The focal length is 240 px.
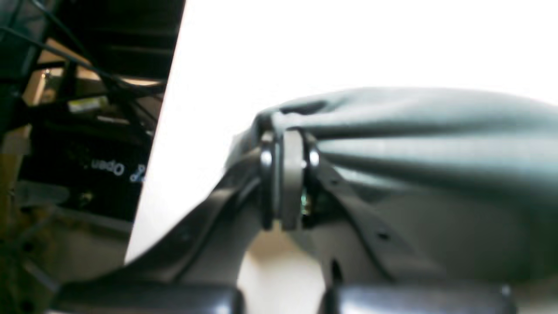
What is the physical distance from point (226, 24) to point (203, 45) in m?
0.047

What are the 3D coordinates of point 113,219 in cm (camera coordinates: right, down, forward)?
(-58.5, 20.6, 80.7)

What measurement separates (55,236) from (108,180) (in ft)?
2.315

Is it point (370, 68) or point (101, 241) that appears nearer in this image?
point (370, 68)

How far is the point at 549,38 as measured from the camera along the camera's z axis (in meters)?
0.279

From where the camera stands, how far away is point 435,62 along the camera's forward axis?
0.977 ft

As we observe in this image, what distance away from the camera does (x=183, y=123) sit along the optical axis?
0.343 metres

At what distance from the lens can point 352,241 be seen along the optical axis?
0.068 metres

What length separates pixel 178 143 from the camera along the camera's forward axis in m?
0.339

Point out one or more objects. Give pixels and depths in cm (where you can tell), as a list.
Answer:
- t-shirt [436, 131]
- table [349, 44]: 31.9 cm

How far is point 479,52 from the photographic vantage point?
11.45 inches

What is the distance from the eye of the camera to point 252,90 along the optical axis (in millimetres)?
332

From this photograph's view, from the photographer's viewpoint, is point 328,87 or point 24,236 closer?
point 328,87

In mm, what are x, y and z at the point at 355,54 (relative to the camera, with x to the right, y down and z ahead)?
(95, -141, 316)

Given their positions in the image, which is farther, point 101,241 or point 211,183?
point 101,241

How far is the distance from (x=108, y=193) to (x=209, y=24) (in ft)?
2.493

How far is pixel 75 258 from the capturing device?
1144 millimetres

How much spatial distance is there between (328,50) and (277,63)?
7.2 centimetres
